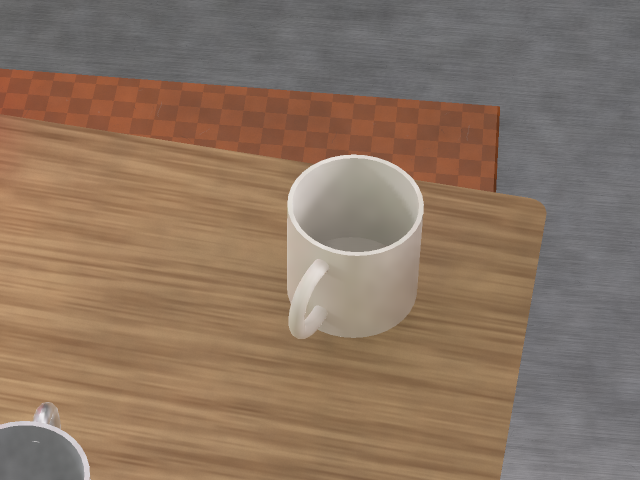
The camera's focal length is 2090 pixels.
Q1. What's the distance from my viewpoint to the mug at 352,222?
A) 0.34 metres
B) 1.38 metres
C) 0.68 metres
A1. B) 1.38 metres

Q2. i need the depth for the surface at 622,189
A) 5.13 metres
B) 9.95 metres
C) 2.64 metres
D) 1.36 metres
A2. C) 2.64 metres

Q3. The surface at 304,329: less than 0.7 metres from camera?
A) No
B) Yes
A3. A) No

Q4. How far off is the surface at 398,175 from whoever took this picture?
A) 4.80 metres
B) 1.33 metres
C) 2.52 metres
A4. B) 1.33 metres

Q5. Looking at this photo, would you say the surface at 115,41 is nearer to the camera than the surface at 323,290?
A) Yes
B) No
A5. B) No

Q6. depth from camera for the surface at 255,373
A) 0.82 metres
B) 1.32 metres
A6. B) 1.32 metres

